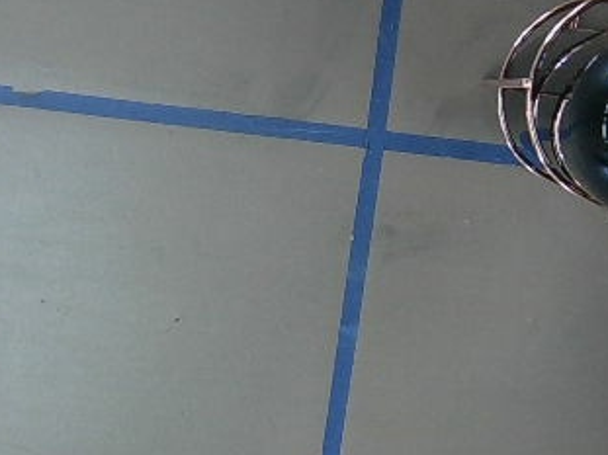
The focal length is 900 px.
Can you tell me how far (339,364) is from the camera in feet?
1.610

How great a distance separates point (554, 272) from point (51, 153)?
0.272 metres

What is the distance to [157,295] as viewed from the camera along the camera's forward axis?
487 millimetres

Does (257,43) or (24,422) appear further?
(24,422)

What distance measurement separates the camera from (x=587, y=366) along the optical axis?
0.486 meters

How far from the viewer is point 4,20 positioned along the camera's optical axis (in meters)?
0.463

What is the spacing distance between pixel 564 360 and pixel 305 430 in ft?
0.475

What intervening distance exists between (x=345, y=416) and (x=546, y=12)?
23.8cm

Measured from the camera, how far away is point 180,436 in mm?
502

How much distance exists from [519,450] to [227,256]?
19.1 centimetres

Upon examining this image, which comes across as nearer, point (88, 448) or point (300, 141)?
point (300, 141)

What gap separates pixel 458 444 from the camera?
19.55 inches

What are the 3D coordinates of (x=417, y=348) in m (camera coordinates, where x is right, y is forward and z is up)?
(0.061, 0.488, -0.065)

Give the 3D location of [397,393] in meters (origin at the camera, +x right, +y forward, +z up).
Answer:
(0.051, 0.493, -0.090)

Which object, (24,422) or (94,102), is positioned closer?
(94,102)

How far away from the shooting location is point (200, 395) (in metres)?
0.497

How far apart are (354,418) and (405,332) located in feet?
0.184

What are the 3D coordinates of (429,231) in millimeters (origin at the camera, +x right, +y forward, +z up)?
(66, 476, -2)

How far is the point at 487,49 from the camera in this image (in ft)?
1.502

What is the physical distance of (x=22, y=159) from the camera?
47.6 centimetres

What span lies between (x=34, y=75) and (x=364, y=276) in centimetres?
20.2
